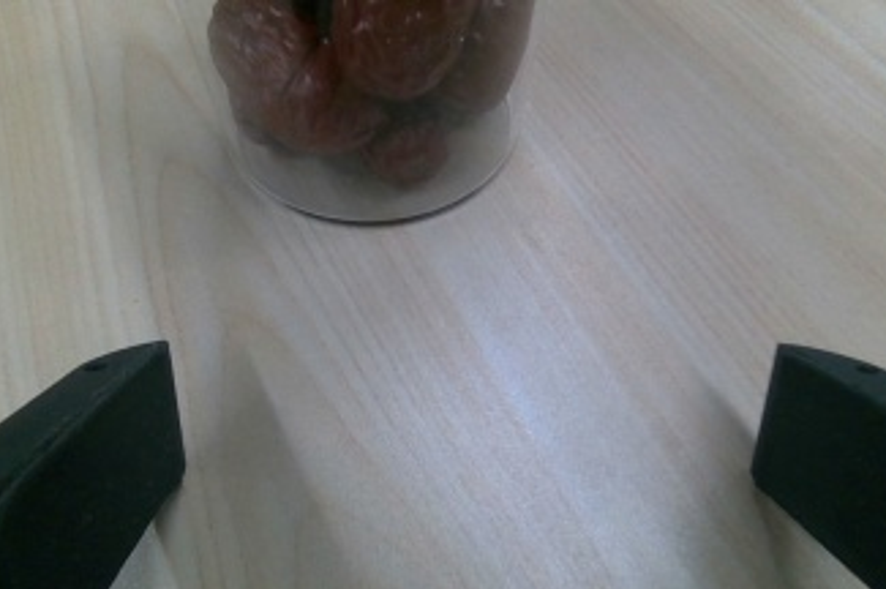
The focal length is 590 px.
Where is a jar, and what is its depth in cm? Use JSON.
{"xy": [369, 80], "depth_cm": 9.2}
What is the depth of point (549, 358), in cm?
10.5
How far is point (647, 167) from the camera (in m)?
0.125
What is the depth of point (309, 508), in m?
0.093
